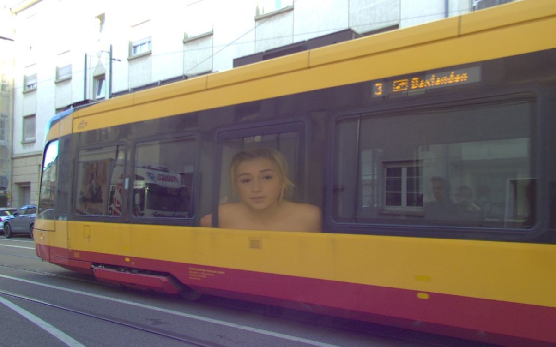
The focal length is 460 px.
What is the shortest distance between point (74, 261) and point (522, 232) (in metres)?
7.26

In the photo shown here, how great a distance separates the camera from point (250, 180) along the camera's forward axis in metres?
5.91

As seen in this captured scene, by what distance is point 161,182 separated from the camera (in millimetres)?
6947

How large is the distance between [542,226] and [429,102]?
1444 mm

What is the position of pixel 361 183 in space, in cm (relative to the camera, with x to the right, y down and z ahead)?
(86, 10, 483)

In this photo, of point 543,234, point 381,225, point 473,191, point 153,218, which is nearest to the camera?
point 543,234

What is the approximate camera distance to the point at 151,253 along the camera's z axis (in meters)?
6.86

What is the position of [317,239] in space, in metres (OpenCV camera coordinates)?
(0.43, 0.72, 5.13)

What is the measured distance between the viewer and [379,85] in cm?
488

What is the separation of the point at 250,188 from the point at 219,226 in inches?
25.2

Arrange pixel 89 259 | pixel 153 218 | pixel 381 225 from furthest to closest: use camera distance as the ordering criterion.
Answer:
pixel 89 259 > pixel 153 218 > pixel 381 225

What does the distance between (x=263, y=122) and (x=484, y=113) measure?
2939mm

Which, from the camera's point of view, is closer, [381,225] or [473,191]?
[473,191]

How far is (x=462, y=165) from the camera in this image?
4363 mm

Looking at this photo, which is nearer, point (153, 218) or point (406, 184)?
point (406, 184)

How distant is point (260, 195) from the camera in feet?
19.1

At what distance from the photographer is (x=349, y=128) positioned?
16.7 feet

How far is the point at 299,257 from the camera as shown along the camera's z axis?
17.2 feet

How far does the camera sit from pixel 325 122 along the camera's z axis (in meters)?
5.22

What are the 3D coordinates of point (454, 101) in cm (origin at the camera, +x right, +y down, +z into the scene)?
(163, -65, 439)

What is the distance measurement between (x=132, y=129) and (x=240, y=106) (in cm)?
218

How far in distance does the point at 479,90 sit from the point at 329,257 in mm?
2164

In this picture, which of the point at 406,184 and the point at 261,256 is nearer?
the point at 261,256
